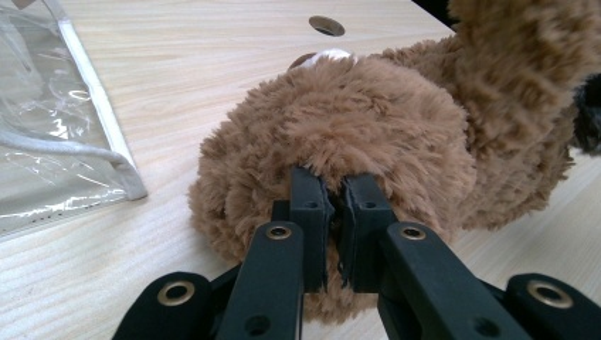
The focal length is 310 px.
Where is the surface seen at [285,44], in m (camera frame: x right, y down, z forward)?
(-0.015, -0.142, 0.348)

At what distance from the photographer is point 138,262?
16.8 centimetres

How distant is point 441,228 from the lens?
10.4 centimetres

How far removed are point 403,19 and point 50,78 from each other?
18.50 inches

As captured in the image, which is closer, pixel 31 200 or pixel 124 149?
pixel 31 200

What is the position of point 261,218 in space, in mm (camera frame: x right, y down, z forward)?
(-15, 20, 121)

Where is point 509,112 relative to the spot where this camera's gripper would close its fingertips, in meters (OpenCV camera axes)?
(0.090, -0.034, 0.033)

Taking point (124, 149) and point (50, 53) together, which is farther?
point (50, 53)

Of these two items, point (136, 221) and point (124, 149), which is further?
point (124, 149)

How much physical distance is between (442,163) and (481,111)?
0.07m

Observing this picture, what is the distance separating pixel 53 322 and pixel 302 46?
32.6 cm

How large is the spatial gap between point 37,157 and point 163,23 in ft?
0.63

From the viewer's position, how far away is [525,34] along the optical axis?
12.8cm

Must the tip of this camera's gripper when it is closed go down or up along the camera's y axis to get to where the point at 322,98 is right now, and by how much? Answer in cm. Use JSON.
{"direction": "up", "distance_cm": 3.2}

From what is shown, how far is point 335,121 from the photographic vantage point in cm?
10.3

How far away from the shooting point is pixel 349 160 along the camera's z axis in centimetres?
9.5

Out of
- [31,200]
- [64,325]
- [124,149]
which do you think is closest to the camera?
[64,325]

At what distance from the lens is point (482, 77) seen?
14.8 centimetres

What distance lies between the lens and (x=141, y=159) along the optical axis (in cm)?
20.8

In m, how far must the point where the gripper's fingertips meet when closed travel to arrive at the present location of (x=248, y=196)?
0.03

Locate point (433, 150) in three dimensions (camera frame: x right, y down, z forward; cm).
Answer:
(4.6, -0.6, 10.5)

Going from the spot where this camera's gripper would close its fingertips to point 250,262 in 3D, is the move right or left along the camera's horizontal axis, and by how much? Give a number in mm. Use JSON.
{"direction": "left", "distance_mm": 21}

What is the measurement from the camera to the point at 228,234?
14.8cm

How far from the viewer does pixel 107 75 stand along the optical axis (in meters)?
0.25

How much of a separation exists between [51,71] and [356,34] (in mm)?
337

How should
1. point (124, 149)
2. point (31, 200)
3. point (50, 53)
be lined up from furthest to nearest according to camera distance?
point (50, 53) > point (124, 149) > point (31, 200)

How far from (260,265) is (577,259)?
1.069 ft
